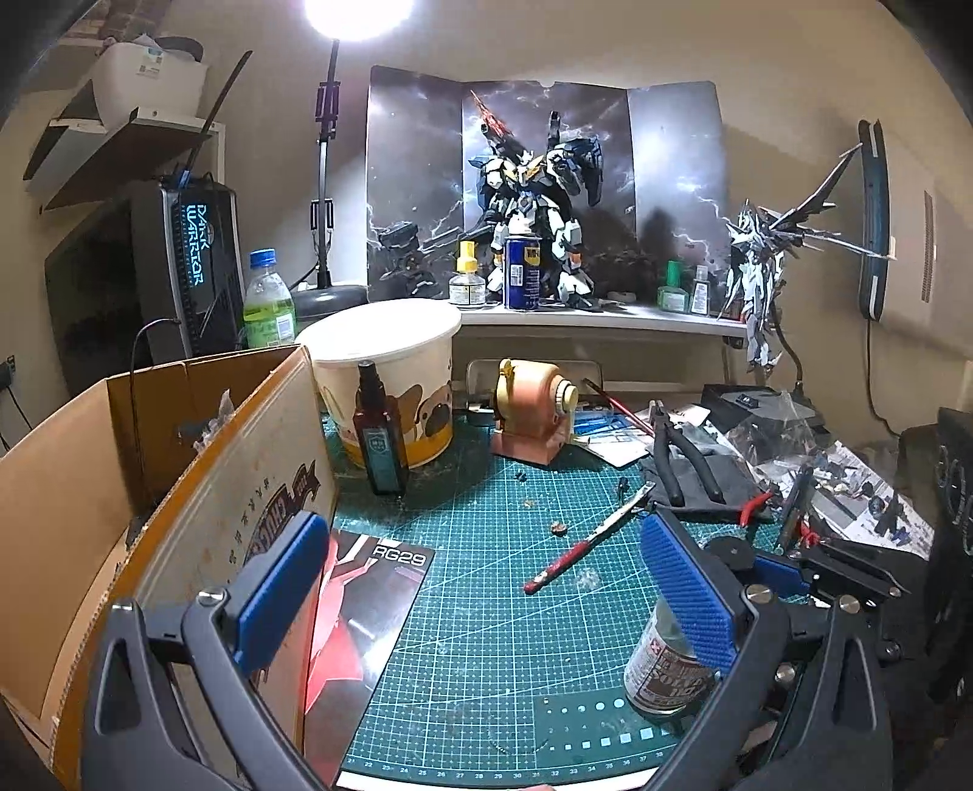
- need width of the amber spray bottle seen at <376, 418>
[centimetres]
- Around 4.0 cm across.
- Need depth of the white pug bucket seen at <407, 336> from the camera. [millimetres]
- 329 mm, roughly.
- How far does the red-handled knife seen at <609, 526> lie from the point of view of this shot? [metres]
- 0.298 m or so.
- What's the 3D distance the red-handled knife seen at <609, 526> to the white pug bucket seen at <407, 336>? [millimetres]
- 243 mm
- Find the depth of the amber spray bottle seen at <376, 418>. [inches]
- The camera is 11.9 in from the amber spray bottle seen at <376, 418>.
